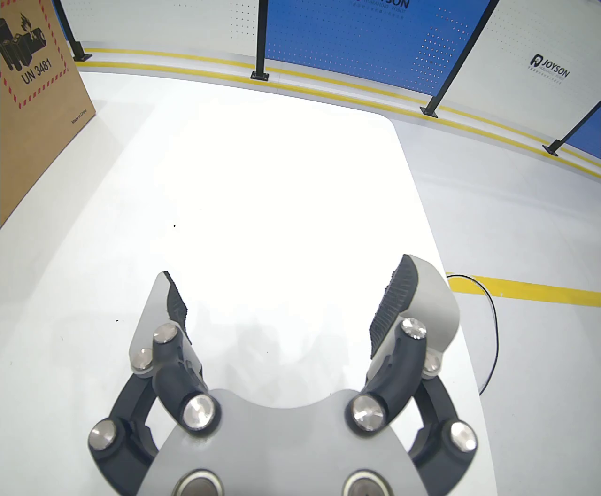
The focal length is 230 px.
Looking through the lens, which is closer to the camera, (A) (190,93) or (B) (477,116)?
(A) (190,93)

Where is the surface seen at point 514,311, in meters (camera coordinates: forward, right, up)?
(0.967, 0.984, -0.280)

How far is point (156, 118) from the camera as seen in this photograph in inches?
12.40

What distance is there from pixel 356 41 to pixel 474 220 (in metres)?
1.540

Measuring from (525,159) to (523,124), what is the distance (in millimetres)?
542

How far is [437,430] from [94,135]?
1.384 ft

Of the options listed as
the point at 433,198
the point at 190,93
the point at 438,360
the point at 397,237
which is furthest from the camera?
the point at 433,198

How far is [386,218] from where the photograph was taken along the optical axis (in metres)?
0.272

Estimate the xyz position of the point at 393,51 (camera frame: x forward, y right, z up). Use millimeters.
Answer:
(1635, 758, 1511)

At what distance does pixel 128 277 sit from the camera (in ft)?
0.656

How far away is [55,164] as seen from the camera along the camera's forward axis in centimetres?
24.9

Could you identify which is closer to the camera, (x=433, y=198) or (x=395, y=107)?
(x=433, y=198)

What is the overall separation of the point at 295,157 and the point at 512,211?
1824mm

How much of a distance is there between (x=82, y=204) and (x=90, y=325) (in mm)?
135

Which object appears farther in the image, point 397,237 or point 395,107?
point 395,107

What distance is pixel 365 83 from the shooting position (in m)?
1.845

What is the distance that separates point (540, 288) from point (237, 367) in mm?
1613

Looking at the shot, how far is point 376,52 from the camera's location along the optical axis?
165.1 cm

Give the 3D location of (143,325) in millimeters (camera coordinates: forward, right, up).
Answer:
(87, -58, -30)

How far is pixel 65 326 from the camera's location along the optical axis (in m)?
0.174

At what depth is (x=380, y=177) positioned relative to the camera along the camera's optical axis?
12.31 inches

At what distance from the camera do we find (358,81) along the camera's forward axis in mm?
1837

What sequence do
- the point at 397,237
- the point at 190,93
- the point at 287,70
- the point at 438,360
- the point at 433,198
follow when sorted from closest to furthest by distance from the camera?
1. the point at 438,360
2. the point at 397,237
3. the point at 190,93
4. the point at 433,198
5. the point at 287,70
